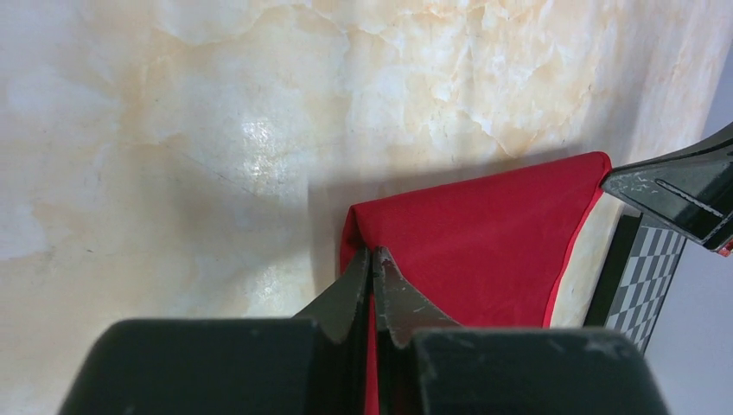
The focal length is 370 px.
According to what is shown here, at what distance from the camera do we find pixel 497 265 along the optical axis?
0.236 m

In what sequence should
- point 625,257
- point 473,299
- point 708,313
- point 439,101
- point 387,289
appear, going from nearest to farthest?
point 387,289, point 439,101, point 473,299, point 625,257, point 708,313

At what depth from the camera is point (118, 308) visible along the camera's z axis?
0.114m

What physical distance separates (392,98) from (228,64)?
70mm

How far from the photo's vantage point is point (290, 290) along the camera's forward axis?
0.506 ft

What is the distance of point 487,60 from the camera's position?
0.195 metres

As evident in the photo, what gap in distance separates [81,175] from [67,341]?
0.162 ft

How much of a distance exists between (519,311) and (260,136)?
0.235m

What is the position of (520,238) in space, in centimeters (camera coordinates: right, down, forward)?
(9.7, 2.0, 24.4)

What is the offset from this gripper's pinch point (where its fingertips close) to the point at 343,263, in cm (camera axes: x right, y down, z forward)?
(-1.3, 0.5, 1.5)

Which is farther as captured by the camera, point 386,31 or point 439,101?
point 439,101

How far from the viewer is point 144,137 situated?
10.6cm

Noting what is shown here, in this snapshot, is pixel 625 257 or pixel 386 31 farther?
pixel 625 257

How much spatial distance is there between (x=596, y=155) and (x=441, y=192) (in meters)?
0.166

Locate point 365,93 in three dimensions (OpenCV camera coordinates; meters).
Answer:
(-0.003, -0.046, 0.151)

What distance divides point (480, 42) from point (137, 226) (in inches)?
6.73

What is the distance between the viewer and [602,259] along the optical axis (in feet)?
1.361

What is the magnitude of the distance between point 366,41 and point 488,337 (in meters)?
0.136

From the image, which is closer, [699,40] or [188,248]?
[188,248]

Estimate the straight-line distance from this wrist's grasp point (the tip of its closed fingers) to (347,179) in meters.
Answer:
0.034

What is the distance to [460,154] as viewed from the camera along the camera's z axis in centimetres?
20.1

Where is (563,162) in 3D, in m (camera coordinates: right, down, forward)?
(0.131, -0.031, 0.256)

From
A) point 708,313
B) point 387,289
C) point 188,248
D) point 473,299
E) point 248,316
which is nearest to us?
point 387,289

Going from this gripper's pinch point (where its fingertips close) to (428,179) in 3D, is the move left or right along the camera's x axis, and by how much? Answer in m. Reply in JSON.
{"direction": "right", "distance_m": 0.028}

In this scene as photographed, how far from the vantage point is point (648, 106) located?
377 mm

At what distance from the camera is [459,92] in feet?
0.614

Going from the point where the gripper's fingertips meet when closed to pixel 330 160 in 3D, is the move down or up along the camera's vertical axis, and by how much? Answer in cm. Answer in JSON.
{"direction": "up", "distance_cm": 3.8}
